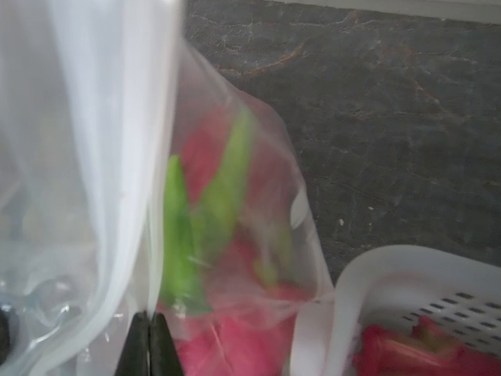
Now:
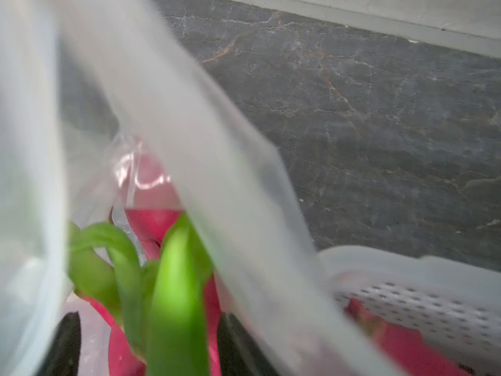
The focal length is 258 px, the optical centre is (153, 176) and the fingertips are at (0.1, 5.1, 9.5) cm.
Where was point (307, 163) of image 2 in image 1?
[380, 169]
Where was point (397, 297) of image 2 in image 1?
[480, 316]
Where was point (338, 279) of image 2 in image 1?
[397, 282]
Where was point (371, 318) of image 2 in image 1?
[442, 336]
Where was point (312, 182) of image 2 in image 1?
[385, 190]
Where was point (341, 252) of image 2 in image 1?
[400, 252]
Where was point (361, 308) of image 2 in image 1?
[431, 326]
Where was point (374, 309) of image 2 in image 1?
[453, 332]
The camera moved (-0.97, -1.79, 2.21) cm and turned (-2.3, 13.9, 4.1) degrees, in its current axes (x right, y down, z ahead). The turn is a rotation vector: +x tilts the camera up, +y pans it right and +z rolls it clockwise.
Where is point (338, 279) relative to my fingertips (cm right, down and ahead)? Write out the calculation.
Same point in image 1: (397, 282)
Lens distortion: small
Corrected for the turn = (397, 282) rotated by (2.3, -13.9, -4.1) degrees = (302, 241)
Shift in y = 241 - 279 = -38 px
Pixels from centre = 241 - 176 = 65 px
Depth = (focal length * move down - pixels from centre * move ahead) / shift = (258 * (-1.79) - 65 * 2.21) / (-38) = (-461.82 - 143.65) / (-38) = -605.47 / (-38) = 15.9 cm
Right of the camera ~ 11.5 cm
Down from the camera ~ 5.9 cm
From the fingertips = (right, down, depth) - fingertips = (11.5, 5.9, 15.9) - (0.1, 5.1, 9.5) = (11.4, 0.8, 6.4) cm
If I closed now, would that point be between the fingertips? no
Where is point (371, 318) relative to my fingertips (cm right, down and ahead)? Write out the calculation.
Same point in image 1: (442, 336)
Lens distortion: small
Corrected for the turn = (442, 336) rotated by (2.3, -13.9, -4.1) degrees = (333, 278)
Shift in y = 278 - 318 = -40 px
Pixels from centre = 278 - 176 = 102 px
Depth = (focal length * move down - pixels from centre * move ahead) / shift = (258 * (-1.79) - 102 * 2.21) / (-40) = (-461.82 - 225.42) / (-40) = -687.24 / (-40) = 17.2 cm
Right of the camera ~ 14.6 cm
Down from the camera ~ 8.9 cm
From the fingertips = (right, down, depth) - fingertips = (14.6, 8.9, 17.2) - (0.1, 5.1, 9.5) = (14.5, 3.8, 7.7) cm
If I closed now, would that point be between the fingertips? no
